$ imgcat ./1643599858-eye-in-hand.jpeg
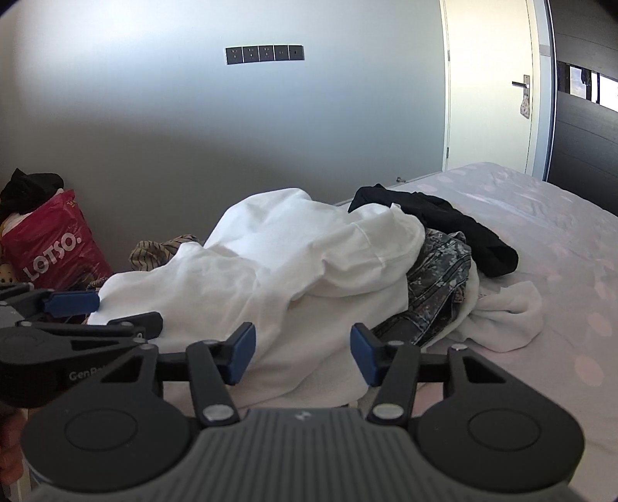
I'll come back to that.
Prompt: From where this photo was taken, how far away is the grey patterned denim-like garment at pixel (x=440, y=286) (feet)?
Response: 1.0 feet.

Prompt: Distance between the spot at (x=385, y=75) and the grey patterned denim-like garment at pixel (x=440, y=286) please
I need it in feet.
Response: 6.2 feet.

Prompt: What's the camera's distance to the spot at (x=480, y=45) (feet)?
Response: 5.0 feet.

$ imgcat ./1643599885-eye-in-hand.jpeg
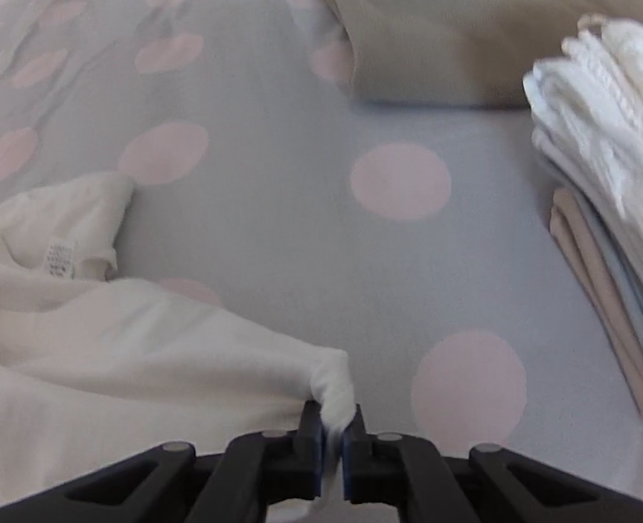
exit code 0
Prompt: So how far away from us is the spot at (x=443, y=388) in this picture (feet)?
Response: 0.8 feet.

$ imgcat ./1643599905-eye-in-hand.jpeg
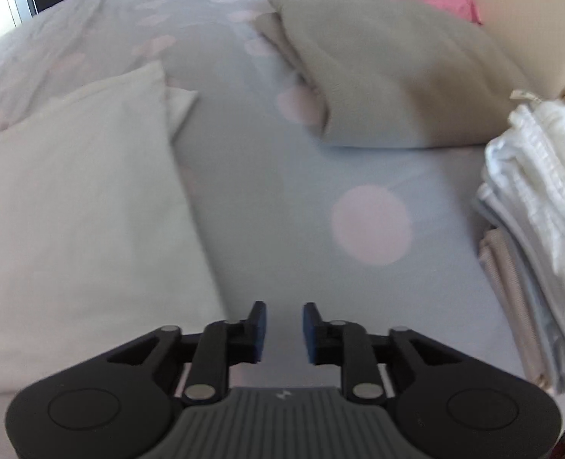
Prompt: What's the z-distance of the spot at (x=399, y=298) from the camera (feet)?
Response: 0.6 feet.

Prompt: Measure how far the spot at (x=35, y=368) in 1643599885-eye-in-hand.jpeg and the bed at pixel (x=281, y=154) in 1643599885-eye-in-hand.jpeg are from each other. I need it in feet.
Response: 0.7 feet.

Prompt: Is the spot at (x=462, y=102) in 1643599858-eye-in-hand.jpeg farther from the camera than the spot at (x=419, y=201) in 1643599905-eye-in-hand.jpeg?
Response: Yes.

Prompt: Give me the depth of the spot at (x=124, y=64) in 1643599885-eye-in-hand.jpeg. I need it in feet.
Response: 1.3 feet.

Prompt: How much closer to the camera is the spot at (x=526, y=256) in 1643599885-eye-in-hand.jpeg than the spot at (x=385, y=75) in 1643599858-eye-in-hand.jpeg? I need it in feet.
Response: 4.4 feet.

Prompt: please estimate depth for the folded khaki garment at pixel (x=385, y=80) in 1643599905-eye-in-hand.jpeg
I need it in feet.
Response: 0.8 feet.

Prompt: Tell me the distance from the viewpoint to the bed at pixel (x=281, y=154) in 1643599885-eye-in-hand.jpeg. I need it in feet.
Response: 1.1 feet.

